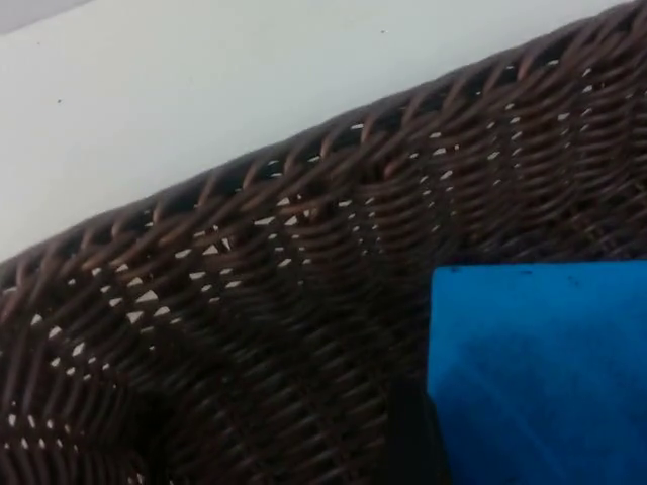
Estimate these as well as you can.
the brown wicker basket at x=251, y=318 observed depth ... 19.7 centimetres.
